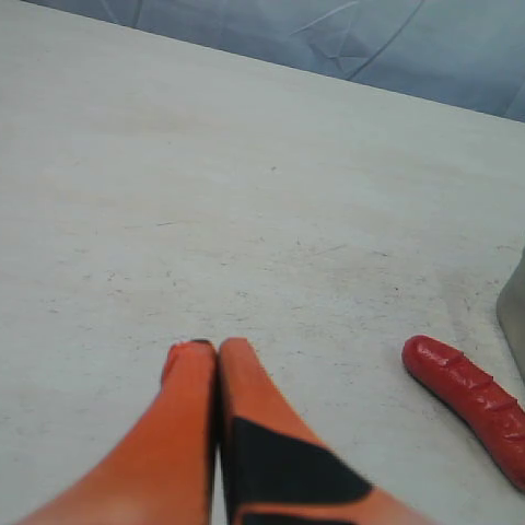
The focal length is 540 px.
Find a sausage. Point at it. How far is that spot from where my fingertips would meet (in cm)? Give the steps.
Where the fingertips would meet: pixel (218, 381), depth: about 12.0 cm
Sausage: pixel (508, 432), depth: about 27.8 cm
Ahead = object depth - fingertip depth = 27.8 - 12.0 = 15.8 cm
Right of the fingertips: about 15.1 cm
Down from the fingertips: about 6.8 cm
Total distance = sqrt(ahead^2 + right^2 + down^2) = sqrt(15.8^2 + 15.1^2 + 6.8^2) = 22.9 cm
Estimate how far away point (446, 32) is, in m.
0.670
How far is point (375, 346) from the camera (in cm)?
33.8
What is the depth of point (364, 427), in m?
0.292
